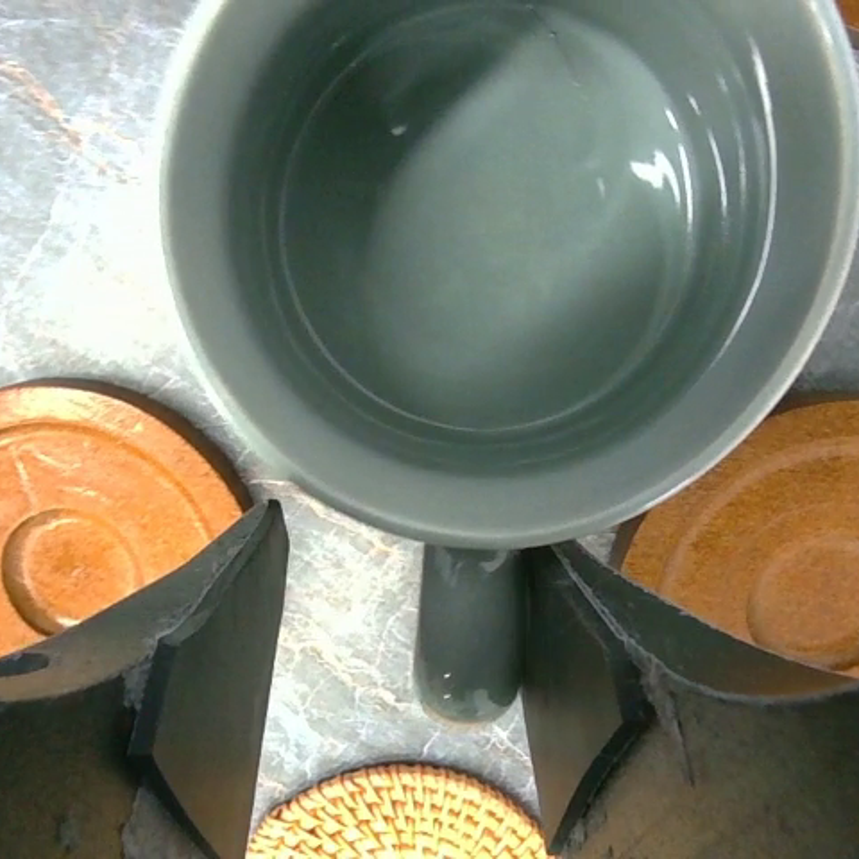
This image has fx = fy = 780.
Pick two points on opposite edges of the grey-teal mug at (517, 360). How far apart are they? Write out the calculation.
Actual span: about 7.9 cm
Opposite edges: (197, 360), (804, 360)
Span in pixels = 804 - 197 = 607 px
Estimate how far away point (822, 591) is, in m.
0.20
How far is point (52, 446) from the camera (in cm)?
20.3
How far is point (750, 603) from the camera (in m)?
0.20
